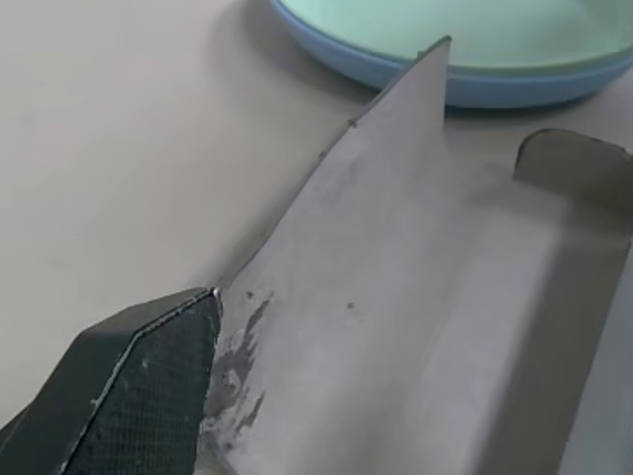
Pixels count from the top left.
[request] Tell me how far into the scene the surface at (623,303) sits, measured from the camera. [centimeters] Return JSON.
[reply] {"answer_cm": 15.4}
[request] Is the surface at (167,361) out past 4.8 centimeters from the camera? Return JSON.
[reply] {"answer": true}
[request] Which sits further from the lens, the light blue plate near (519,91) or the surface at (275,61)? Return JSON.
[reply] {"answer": "surface at (275,61)"}
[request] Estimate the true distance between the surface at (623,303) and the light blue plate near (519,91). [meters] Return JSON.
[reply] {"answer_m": 0.119}
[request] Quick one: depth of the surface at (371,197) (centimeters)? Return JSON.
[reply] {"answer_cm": 19.5}
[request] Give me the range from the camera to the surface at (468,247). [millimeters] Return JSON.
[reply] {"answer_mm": 212}
